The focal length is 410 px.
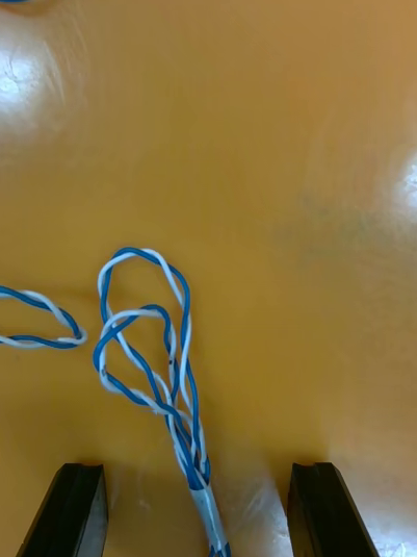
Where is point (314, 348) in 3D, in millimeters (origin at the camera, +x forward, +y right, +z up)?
(95, 24, -16)

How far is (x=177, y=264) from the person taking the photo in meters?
0.090

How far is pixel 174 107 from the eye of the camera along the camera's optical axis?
0.083 m

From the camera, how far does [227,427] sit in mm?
99

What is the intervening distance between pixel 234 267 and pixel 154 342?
0.082ft

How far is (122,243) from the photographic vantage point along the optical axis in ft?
0.289

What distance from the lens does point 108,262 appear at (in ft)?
0.289

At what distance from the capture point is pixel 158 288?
3.57 inches

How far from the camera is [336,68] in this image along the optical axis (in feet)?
0.269

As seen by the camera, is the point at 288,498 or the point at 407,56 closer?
the point at 407,56

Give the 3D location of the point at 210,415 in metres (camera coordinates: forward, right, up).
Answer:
(0.098, 0.000, -0.033)

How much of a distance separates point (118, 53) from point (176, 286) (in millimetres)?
49

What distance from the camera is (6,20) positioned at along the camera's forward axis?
0.254 ft

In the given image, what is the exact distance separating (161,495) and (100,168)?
0.262 feet

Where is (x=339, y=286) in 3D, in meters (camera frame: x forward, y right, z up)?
(0.092, 0.029, -0.002)

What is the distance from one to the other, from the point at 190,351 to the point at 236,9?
7.1 cm

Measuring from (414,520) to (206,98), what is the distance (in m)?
0.114

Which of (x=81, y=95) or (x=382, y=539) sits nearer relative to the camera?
(x=81, y=95)

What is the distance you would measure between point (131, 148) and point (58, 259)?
29 millimetres

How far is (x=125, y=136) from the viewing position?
8.3 centimetres
